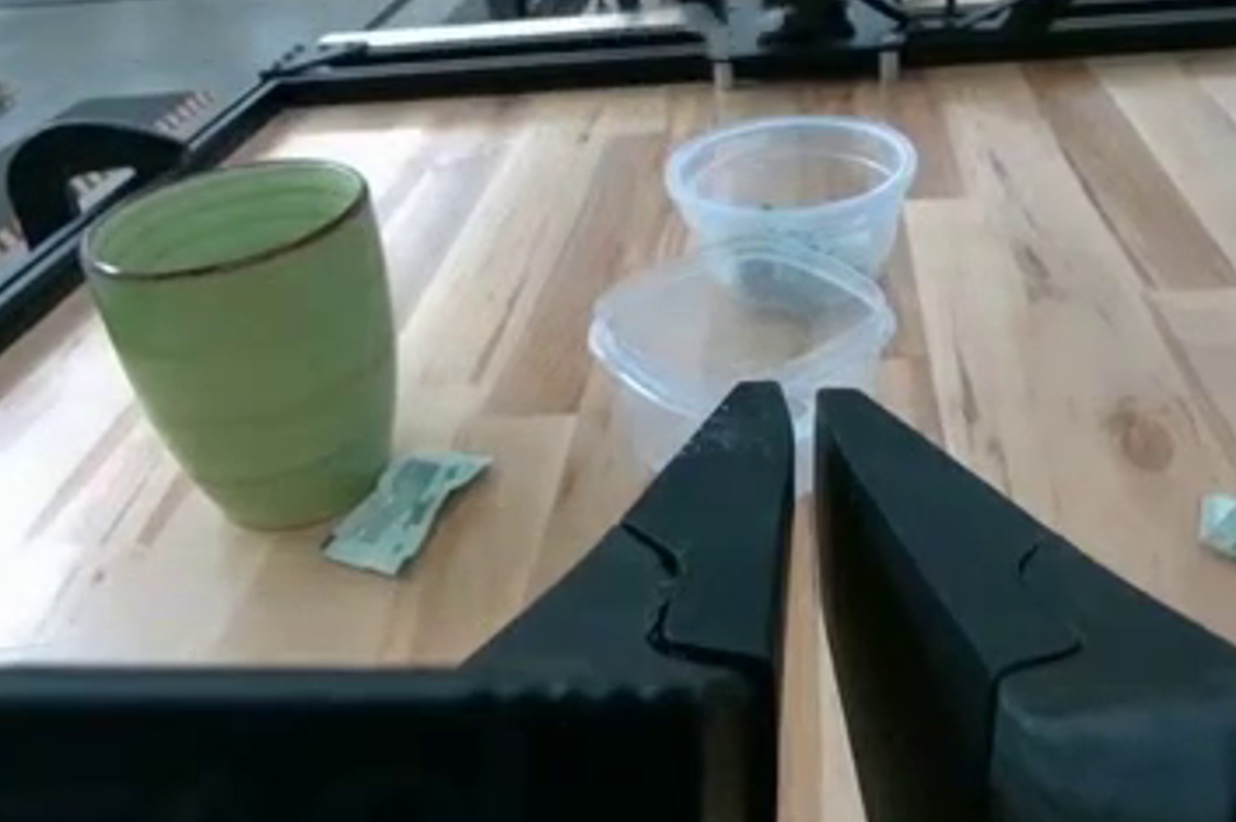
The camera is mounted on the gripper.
**how wide would u say the green cup is**
0.082 m

**How long is the green cup at its longest point?**
0.129 m

**How far is the green cup from where the picture was taken?**
0.346 m

